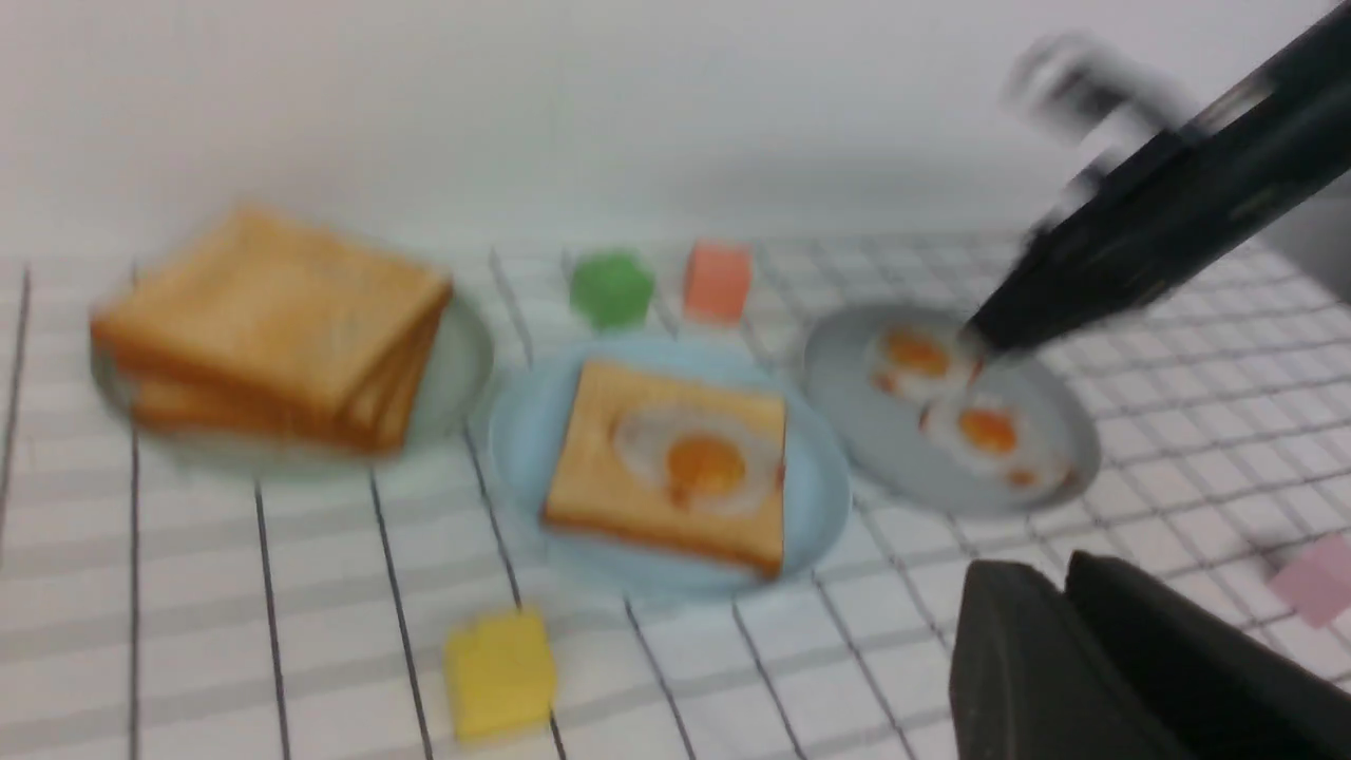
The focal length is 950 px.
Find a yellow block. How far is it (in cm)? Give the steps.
Location: (499, 661)
Endpoints: (447, 686), (552, 661)
Apparent span = √((552 - 447)² + (686 - 661)²) = 108 px
Real span ≈ 4.1 cm
Depth = focal length × real span / apparent span = 950 × 4.1 / 108 = 36.1 cm
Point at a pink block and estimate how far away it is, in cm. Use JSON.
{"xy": [1311, 582], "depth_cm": 54.4}
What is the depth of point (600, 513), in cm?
44.6
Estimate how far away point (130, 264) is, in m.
0.53
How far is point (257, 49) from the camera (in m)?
0.49
